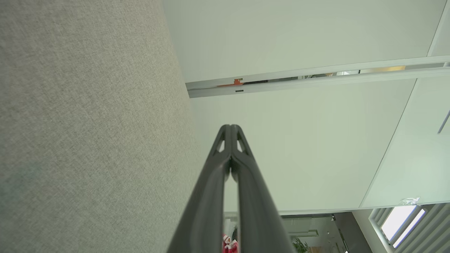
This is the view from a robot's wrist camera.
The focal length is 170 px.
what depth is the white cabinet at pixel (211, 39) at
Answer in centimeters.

65.3 cm.

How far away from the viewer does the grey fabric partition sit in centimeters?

16.8 cm.

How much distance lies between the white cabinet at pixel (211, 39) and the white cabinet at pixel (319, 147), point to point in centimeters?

72.6 cm.

